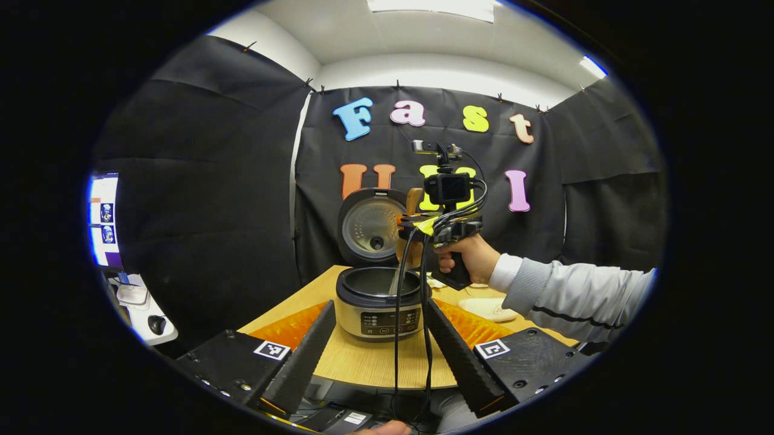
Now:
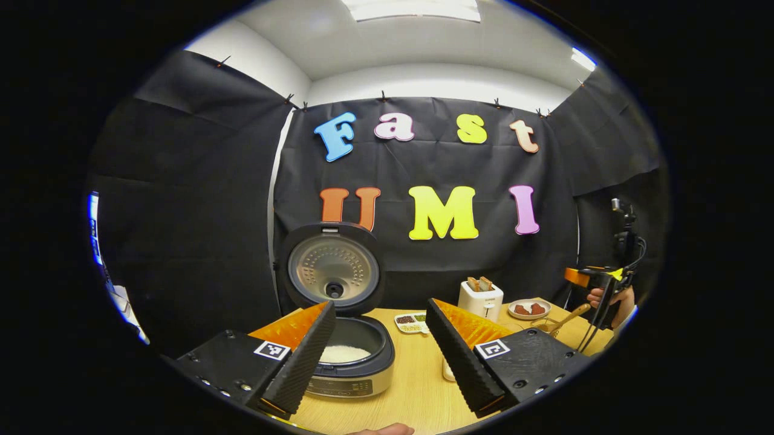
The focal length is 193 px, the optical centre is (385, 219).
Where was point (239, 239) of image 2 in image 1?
[264, 211]
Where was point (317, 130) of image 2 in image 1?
[335, 112]
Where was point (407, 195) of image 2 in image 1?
[418, 172]
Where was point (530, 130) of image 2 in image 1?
[527, 124]
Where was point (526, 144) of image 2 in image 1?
[523, 135]
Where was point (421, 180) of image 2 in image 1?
[430, 161]
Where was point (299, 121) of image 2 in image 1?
[317, 102]
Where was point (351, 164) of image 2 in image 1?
[368, 144]
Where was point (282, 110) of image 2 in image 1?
[301, 93]
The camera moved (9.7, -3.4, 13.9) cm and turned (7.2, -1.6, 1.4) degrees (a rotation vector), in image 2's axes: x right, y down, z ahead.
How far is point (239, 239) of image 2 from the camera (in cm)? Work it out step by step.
In image 1: (264, 211)
Lens distortion: too large to triangulate
Depth ≈ 70.7 cm
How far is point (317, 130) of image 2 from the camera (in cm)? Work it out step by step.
In image 1: (335, 112)
Lens distortion: too large to triangulate
Depth ≈ 97.1 cm
